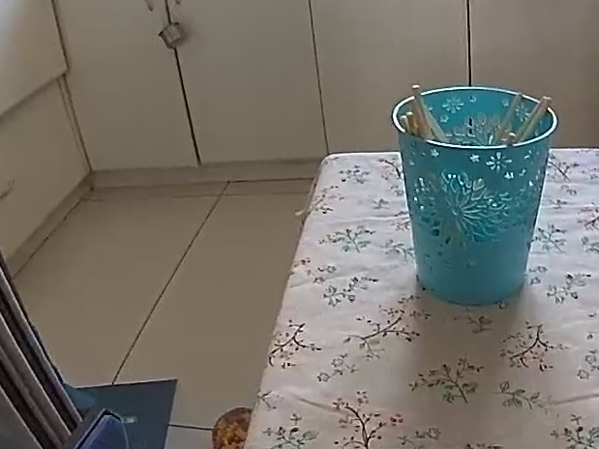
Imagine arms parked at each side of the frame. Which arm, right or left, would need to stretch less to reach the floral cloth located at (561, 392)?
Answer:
Right
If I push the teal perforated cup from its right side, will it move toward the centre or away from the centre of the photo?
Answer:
Toward the centre
